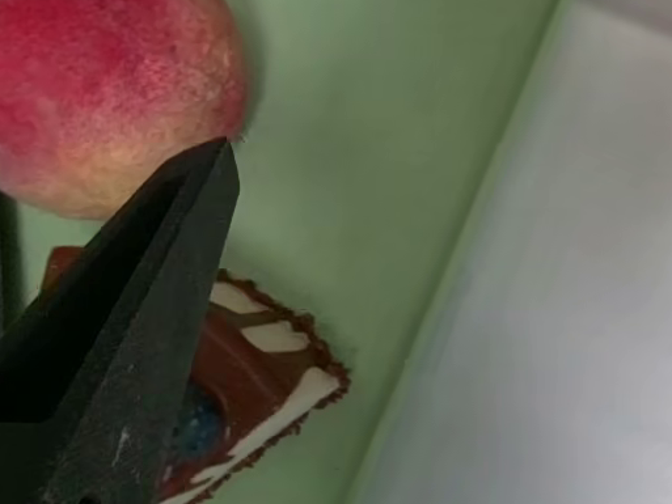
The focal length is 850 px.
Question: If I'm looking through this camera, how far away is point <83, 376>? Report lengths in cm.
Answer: The camera is 8.3 centimeters from point <83, 376>.

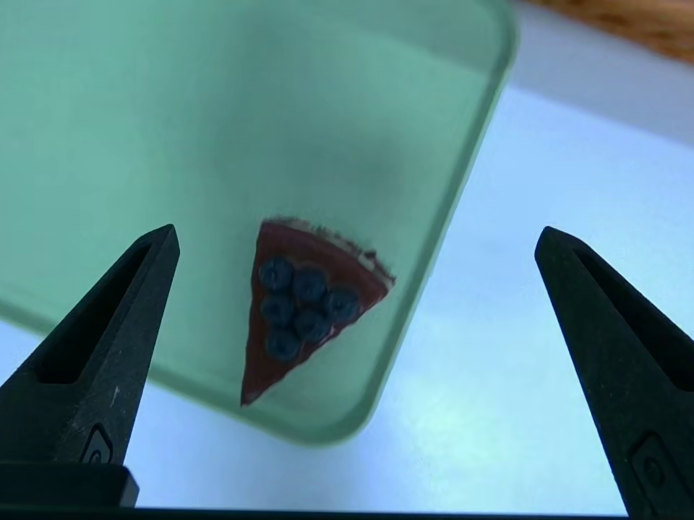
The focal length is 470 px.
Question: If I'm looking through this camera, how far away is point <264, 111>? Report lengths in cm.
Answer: The camera is 26.1 centimeters from point <264, 111>.

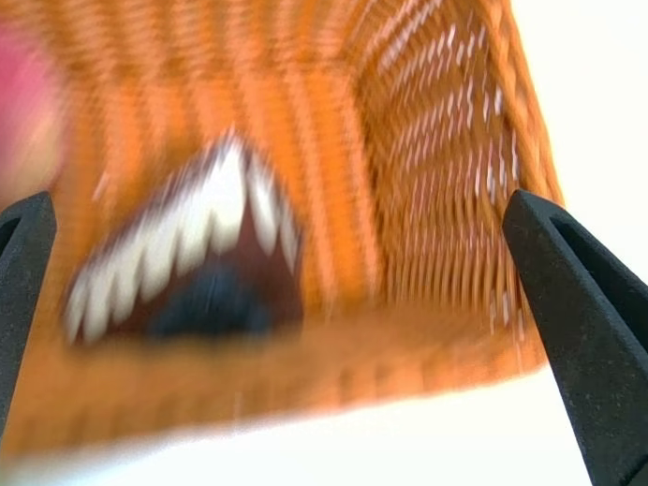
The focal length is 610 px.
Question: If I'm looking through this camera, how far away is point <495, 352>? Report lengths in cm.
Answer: The camera is 20.4 centimeters from point <495, 352>.

